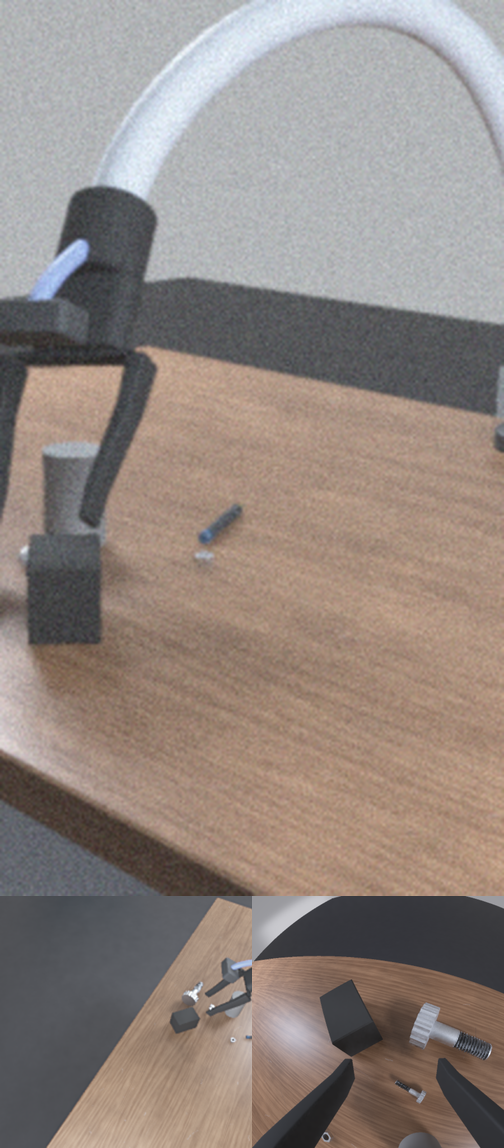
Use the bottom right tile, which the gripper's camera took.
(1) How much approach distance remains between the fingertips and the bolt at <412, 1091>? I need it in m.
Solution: 0.013 m
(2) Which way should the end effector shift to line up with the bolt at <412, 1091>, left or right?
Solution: right
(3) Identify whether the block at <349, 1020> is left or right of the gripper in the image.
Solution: left
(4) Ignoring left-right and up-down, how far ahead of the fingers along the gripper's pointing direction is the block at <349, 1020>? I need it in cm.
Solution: 2.8 cm
